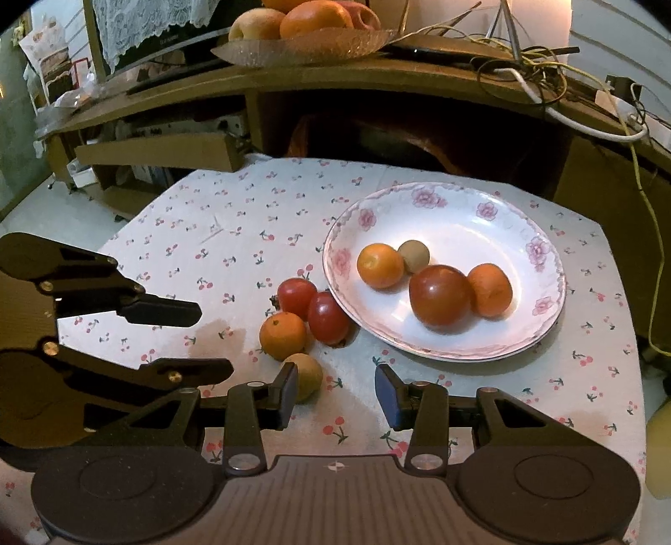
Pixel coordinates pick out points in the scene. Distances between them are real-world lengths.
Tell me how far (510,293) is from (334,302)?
0.384ft

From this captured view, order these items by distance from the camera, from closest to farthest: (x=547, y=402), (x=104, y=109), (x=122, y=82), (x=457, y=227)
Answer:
1. (x=547, y=402)
2. (x=457, y=227)
3. (x=104, y=109)
4. (x=122, y=82)

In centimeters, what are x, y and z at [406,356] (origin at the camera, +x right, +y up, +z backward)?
(4.4, -4.0, -19.7)

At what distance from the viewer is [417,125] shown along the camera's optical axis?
36.0 cm

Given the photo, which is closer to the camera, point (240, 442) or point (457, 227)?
point (240, 442)

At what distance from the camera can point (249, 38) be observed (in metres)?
0.268

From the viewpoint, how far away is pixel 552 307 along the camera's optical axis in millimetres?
172

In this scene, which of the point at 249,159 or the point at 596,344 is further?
the point at 249,159

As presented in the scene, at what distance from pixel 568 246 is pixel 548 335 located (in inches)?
4.83

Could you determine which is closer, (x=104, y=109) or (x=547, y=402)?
(x=547, y=402)

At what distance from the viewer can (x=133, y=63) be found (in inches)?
21.87

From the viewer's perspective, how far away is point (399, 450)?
0.159 m

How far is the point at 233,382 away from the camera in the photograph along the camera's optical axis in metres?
0.197

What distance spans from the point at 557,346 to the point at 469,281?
8.8 cm

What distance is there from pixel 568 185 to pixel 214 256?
0.396m

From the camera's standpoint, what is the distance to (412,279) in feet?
0.640

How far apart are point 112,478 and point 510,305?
23.8 cm

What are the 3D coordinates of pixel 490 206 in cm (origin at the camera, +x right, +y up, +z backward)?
(13.8, 8.0, -25.0)

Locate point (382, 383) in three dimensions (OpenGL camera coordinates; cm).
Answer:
(1.7, -3.5, -11.8)

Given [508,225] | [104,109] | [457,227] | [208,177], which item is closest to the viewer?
[508,225]

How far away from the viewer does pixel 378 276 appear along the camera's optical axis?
21.1cm

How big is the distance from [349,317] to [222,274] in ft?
0.424

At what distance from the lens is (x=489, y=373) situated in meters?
0.181
